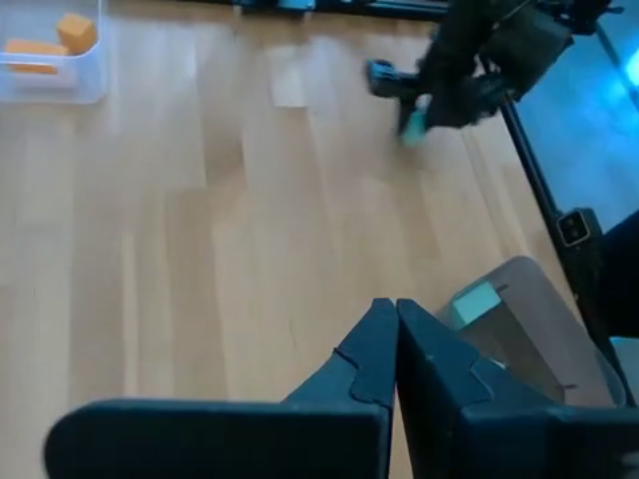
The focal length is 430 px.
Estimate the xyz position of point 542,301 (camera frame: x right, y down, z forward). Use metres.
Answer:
(0.304, 0.084, 0.561)

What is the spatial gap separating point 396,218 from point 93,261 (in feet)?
1.173

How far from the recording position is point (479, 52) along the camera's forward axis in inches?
18.62

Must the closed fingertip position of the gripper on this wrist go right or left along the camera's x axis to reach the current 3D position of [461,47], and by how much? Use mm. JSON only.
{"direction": "right", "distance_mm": 141}

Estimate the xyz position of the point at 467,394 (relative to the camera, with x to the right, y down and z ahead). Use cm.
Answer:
(2.1, 2.2, 5.9)

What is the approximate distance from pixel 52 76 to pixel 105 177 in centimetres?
12.3

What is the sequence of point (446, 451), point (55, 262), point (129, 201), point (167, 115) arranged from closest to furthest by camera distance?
point (446, 451) → point (55, 262) → point (129, 201) → point (167, 115)

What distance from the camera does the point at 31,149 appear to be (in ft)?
1.681

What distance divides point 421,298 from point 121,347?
13.28 inches

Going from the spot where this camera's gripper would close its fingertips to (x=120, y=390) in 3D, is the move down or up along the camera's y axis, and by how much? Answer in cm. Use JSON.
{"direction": "down", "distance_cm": 12.6}

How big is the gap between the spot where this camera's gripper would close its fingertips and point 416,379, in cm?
3.1

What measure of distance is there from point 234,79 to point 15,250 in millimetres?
339

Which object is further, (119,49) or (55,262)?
(119,49)

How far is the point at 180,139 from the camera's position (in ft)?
1.826

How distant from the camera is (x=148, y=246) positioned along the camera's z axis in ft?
1.616

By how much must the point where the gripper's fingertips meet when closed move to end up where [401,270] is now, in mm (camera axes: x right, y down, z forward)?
(85, 19, 433)

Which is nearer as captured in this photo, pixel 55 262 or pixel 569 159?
pixel 55 262

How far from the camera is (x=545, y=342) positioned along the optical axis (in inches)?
21.16

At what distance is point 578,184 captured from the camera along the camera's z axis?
1.774 metres

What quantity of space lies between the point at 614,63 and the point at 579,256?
225.5 centimetres

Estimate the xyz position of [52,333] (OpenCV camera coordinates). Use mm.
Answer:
(-259, 92, 440)

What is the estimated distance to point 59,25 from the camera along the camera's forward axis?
1.771 ft

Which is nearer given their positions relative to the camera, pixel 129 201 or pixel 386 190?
pixel 129 201

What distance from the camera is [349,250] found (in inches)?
21.19

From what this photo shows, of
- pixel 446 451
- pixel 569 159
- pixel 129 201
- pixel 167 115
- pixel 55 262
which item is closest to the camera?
pixel 446 451

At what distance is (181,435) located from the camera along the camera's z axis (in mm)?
36

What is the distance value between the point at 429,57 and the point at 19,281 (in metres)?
0.506
